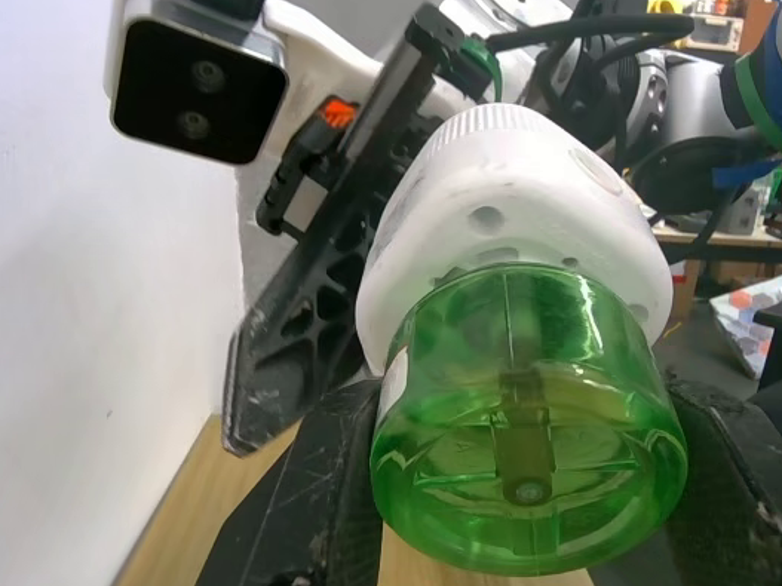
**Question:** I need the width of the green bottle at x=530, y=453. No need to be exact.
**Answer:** ~37 mm

